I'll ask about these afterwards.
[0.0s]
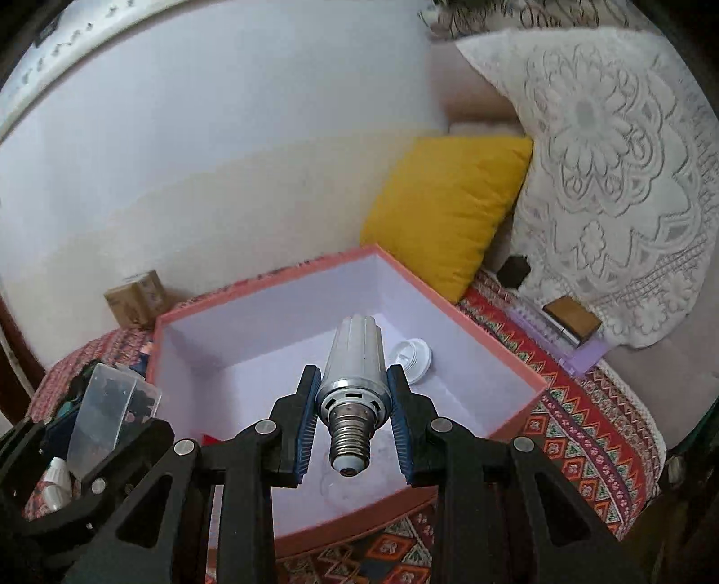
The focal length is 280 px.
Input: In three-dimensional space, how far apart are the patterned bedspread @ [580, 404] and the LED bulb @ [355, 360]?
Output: ~14.2 in
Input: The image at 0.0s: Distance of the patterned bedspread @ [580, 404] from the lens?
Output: I'd say 10.3 in.
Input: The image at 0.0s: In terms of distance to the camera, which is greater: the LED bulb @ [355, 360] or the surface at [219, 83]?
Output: The surface at [219, 83] is deeper.
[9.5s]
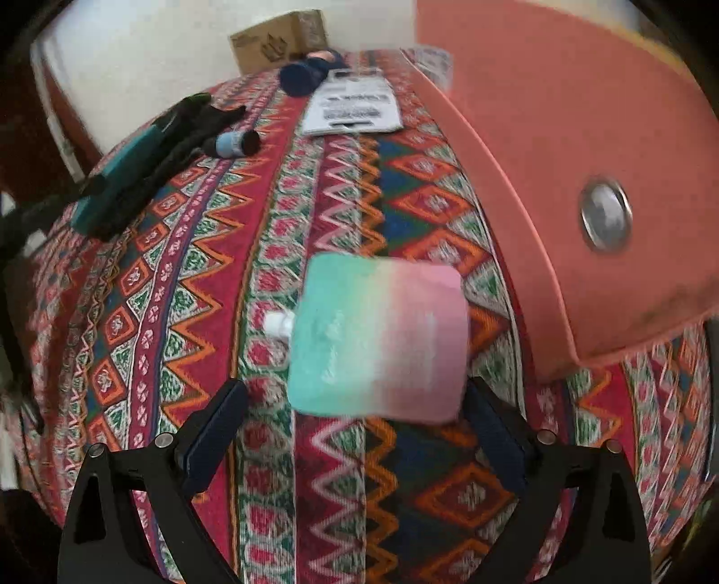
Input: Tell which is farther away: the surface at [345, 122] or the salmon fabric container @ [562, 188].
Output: It's the surface at [345, 122].
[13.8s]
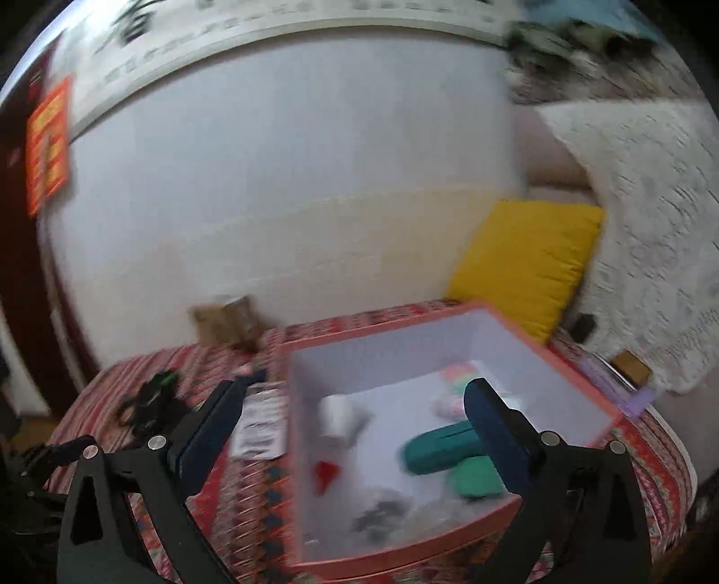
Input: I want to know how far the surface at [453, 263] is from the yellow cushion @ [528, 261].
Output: My estimate is 10.5 in.
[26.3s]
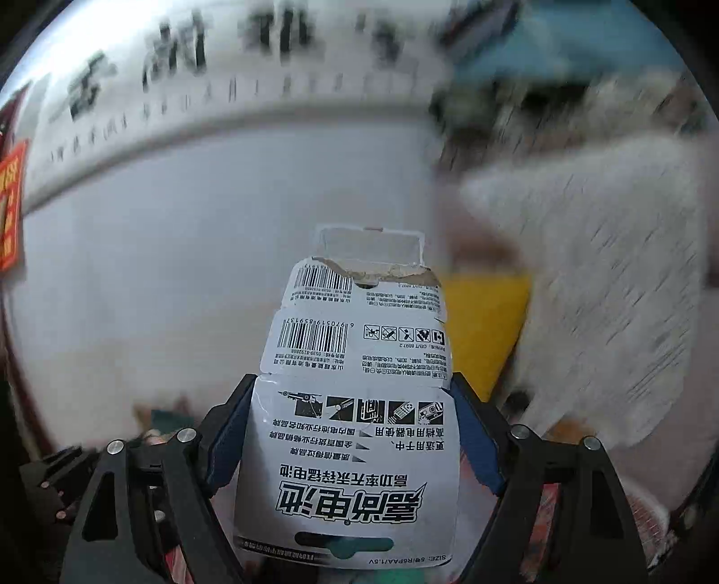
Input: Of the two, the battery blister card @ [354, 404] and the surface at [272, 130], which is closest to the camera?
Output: Should be the battery blister card @ [354, 404].
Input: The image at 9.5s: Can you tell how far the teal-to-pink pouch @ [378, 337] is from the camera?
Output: 4.4 in.
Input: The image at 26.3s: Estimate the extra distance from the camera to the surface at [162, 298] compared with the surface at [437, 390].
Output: By about 20.5 in.
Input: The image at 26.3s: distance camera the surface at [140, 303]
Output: The camera is 23.5 in from the surface at [140, 303].
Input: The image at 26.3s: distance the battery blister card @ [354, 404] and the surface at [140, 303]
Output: Around 30.1 in, point to point.
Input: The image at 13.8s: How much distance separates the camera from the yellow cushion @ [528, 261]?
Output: Around 20.8 in.
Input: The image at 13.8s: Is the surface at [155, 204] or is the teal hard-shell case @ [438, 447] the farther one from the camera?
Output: The surface at [155, 204], by depth.
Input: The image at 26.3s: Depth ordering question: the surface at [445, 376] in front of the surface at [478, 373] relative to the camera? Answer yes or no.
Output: yes
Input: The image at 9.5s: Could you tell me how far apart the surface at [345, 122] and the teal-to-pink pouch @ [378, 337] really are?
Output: Somewhere around 7.5 in.
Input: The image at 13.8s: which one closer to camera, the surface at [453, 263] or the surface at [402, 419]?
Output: Should be the surface at [402, 419].
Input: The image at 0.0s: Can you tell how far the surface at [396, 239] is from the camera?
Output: 23.6 in.
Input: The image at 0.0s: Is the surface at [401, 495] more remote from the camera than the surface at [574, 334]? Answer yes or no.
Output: no
